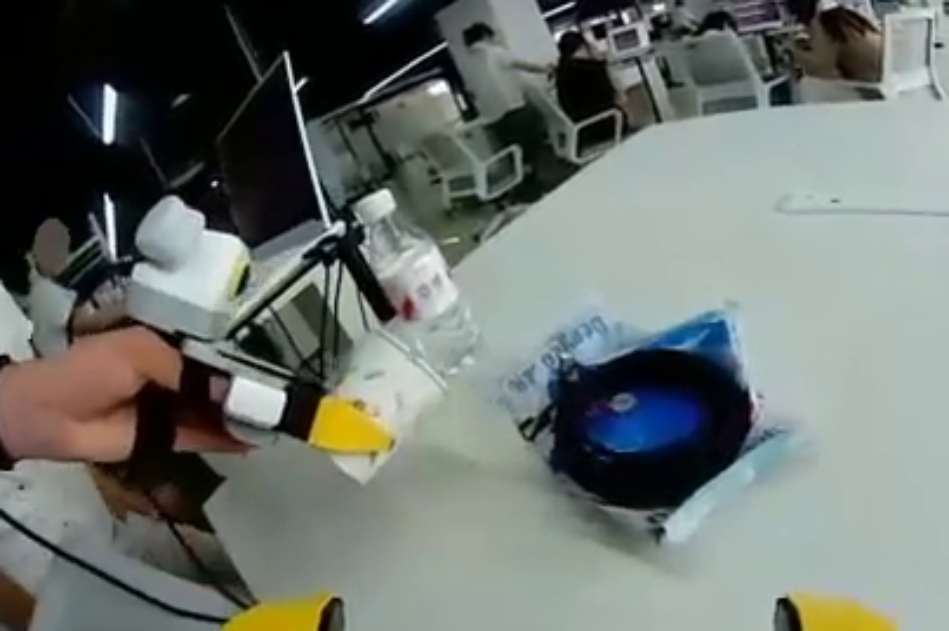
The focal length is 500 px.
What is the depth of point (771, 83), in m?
2.031
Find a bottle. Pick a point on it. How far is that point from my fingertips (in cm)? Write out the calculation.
Where the fingertips would meet: pixel (587, 584), depth ≈ 12.8 cm
Bottle: pixel (410, 267), depth ≈ 38.8 cm
Forward = object depth - fingertip depth = 38.8 - 12.8 = 26.0 cm
Right of the fingertips ≈ -12.2 cm
Down from the fingertips ≈ -14.9 cm
Distance = √(forward² + right² + down²) = √(26.0² + (-12.2)² + (-14.9)²) = 32.4 cm
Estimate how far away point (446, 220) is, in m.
4.299
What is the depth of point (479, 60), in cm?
314.6
